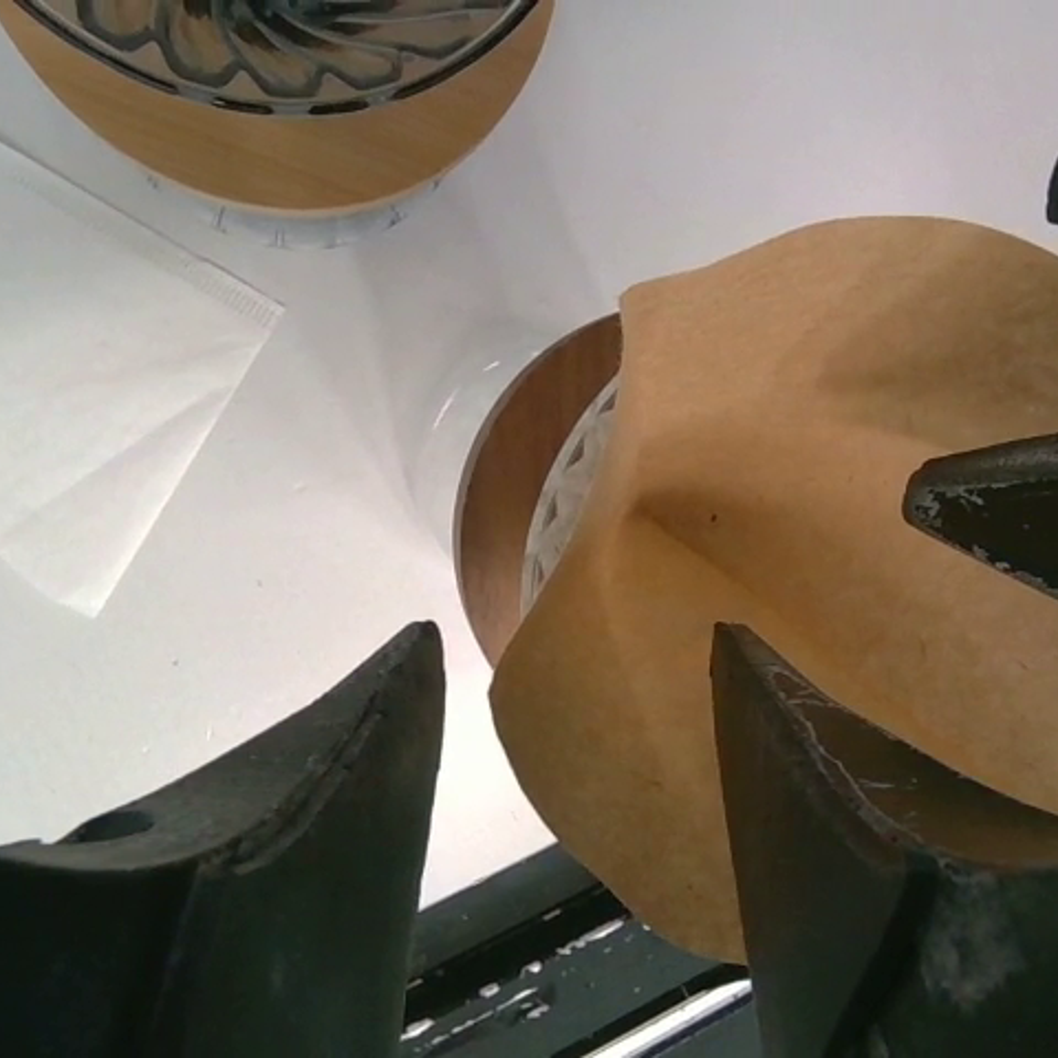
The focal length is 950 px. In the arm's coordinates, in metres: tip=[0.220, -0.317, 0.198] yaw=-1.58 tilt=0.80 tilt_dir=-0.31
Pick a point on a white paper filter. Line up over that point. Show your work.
White paper filter: at (71, 340)
Where the gripper would land: (517, 595)
Error right in the image ≈ -0.108 m
Error up in the image ≈ 0.061 m
Image right, in the arm's axes = (cos(yaw), sin(yaw)) = (cos(-1.58), sin(-1.58)) = (-0.009, -1.000)
Image up, in the arm's axes = (-sin(yaw), cos(yaw)) = (1.000, -0.009)
Move = error right * image right + error up * image up = -0.108 * (-0.009, -1.000) + 0.061 * (1.000, -0.009) = (0.062, 0.107) m
Goal = tip + move = (0.220, -0.317) + (0.062, 0.107) = (0.282, -0.210) m
Distance to move = sqrt(0.062^2 + 0.107^2) = 0.124 m
Lined up before moving (within 0.02 m)? 0.124 >= 0.02, so no
